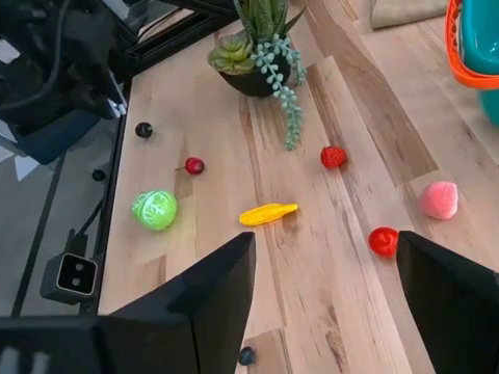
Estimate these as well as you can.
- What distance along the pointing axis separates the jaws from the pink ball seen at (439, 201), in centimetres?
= 15.5
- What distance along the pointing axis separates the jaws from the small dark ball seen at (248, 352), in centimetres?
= 12.3
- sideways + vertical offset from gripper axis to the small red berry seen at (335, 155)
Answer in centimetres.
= right 2.6 and down 3.5
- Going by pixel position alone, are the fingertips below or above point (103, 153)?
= Below.
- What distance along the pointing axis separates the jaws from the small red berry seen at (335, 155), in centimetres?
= 24.1
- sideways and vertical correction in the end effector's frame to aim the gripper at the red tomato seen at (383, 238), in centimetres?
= right 5.9 and down 8.3
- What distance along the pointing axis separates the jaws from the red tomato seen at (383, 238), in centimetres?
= 15.3
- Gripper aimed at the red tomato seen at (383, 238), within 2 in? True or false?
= False.
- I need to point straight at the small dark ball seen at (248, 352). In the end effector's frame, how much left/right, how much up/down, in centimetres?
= left 5.4 and down 17.8
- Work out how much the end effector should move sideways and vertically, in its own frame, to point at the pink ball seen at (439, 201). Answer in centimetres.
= right 10.2 and down 5.0
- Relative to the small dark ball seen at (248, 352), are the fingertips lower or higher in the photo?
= Higher.
